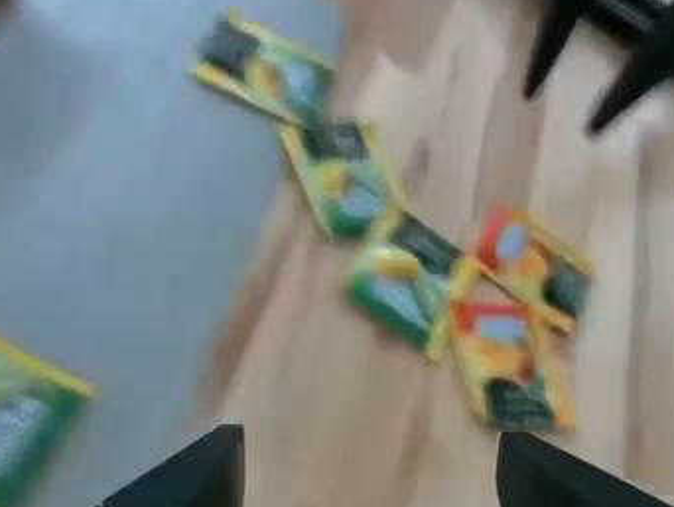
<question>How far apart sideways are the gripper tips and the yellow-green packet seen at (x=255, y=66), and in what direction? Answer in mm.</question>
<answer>55 to the left</answer>
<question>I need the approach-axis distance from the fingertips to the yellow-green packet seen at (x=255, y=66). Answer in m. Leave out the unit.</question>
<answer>0.319</answer>
